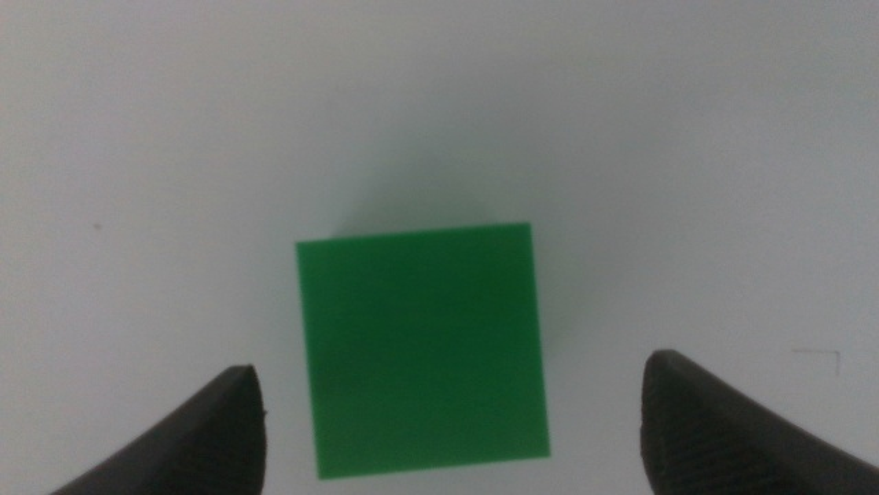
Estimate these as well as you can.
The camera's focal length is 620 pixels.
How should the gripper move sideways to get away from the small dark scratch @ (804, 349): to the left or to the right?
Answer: left
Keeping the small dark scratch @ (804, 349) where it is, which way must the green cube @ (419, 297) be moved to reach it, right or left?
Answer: right
